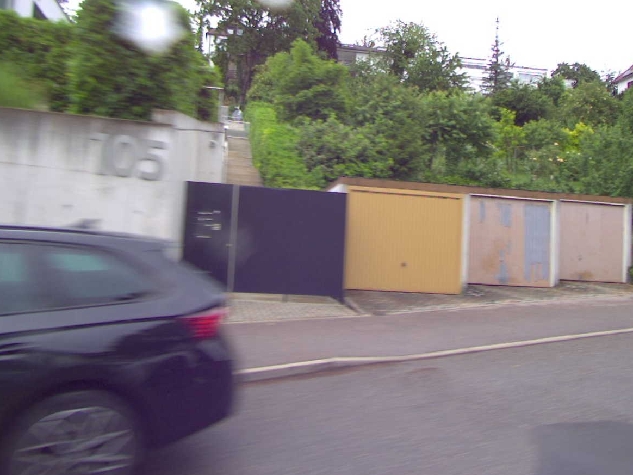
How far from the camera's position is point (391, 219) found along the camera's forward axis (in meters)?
11.8

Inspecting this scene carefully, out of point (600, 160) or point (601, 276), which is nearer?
point (601, 276)

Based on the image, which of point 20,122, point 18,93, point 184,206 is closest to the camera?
point 20,122

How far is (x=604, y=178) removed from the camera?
70.0 ft

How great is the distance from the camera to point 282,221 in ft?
34.2

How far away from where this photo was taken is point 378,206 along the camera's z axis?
1175 cm

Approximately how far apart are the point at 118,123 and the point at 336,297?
5748 mm

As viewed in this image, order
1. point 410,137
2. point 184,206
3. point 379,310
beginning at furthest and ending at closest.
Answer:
1. point 410,137
2. point 184,206
3. point 379,310

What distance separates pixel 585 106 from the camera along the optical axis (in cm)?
4241

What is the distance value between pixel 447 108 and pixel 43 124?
20.6m

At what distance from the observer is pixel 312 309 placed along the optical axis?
29.5 ft

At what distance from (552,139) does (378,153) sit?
62.2 ft

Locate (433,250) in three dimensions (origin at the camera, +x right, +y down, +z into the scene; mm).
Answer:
(2585, 259, 11936)

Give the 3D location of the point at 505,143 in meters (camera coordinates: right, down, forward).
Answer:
(12.07, -5.78, 34.15)

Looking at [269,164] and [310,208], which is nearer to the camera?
[310,208]

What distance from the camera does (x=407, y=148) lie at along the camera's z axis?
60.7 feet

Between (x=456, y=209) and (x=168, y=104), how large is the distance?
680 cm

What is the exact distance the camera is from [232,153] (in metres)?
27.4

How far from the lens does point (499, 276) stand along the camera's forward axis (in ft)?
44.3

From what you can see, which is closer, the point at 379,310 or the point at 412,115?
the point at 379,310

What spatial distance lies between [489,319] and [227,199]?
5126 mm

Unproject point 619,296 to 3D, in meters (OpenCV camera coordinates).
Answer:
(6.16, 1.15, 10.99)

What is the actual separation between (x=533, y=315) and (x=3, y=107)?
8.39m
